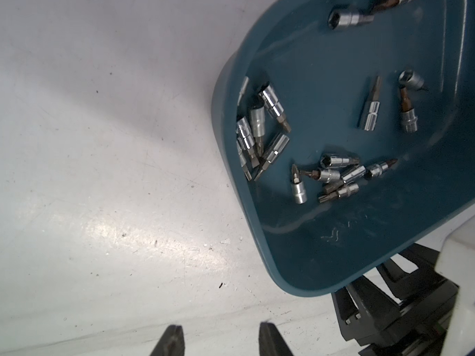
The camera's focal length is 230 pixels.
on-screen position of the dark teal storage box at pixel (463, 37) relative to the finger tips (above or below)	above
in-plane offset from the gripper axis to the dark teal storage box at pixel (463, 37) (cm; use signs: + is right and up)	(20.9, 11.3)
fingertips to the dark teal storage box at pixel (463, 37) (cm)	28.8
